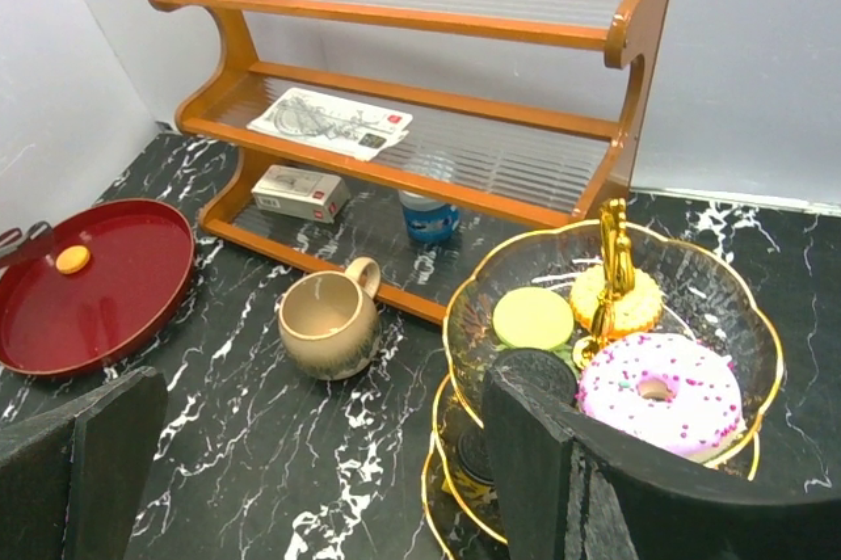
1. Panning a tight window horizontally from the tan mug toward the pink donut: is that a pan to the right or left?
right
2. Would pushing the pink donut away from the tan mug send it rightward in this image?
yes
